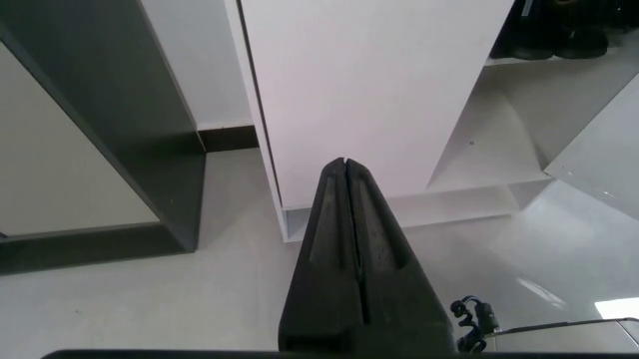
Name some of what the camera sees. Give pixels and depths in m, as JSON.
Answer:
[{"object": "floor", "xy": [150, 299], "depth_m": 0.496}]

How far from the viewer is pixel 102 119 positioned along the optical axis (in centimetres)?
31.0

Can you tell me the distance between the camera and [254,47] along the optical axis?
0.799 ft

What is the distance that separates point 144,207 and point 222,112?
243 mm

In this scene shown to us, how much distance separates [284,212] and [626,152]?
0.436 meters

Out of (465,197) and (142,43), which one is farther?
(465,197)

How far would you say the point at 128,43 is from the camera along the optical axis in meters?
0.375

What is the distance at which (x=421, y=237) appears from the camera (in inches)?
21.90

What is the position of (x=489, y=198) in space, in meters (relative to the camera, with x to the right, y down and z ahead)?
(0.302, 0.025, 0.569)

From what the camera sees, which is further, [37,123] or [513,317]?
[513,317]

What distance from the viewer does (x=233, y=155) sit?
25.76 inches

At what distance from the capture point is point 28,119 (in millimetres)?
269

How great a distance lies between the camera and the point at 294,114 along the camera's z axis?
0.998 feet

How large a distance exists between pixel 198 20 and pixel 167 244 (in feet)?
1.098

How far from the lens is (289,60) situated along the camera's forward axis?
256 mm

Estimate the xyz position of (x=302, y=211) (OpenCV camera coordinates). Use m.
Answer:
(-0.028, 0.047, 0.560)

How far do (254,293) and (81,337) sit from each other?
0.825 ft

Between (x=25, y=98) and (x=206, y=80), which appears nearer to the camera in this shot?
(x=25, y=98)
